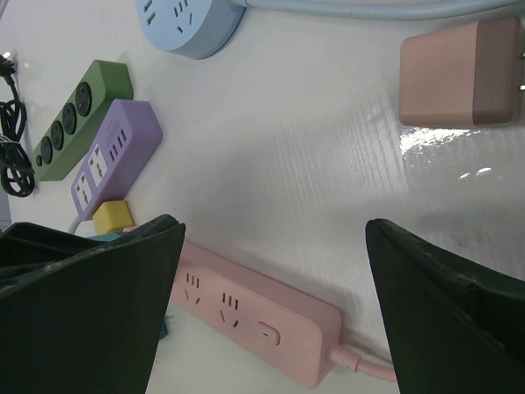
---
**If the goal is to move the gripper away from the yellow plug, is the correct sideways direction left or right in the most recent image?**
right

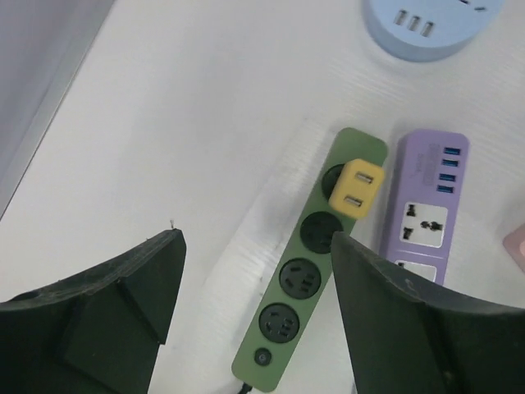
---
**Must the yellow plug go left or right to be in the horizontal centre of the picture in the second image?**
left

